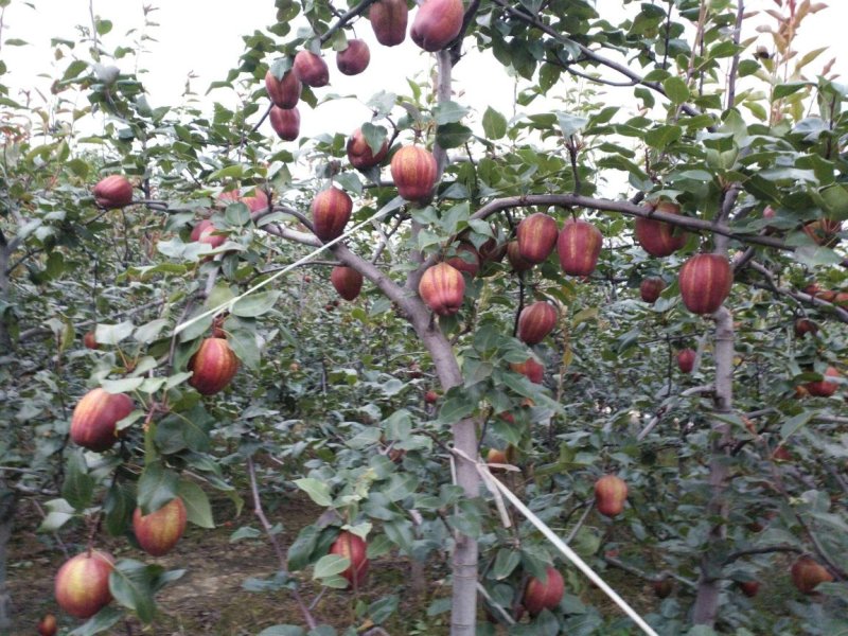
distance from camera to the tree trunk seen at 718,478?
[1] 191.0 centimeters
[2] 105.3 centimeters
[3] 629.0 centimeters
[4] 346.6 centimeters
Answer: 1
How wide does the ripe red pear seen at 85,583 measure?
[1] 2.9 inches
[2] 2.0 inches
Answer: 1
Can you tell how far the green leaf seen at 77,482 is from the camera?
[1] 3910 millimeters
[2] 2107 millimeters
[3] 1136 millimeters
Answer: 3
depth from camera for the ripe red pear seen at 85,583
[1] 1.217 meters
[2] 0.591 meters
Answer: 1
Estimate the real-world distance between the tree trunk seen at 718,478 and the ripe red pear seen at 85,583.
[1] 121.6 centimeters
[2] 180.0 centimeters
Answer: 1
